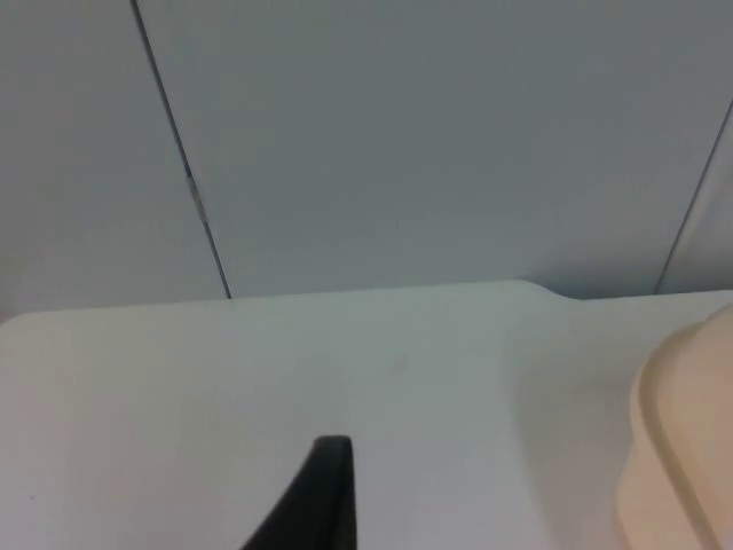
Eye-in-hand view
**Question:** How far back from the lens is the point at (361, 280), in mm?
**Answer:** 640 millimetres

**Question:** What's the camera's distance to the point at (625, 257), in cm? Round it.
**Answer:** 64 centimetres

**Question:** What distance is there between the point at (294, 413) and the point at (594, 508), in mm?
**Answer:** 235 millimetres

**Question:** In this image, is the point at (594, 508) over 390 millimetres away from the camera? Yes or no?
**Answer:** yes

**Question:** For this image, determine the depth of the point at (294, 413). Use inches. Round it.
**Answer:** 22 inches

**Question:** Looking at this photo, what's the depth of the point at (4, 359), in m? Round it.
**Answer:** 0.61 metres

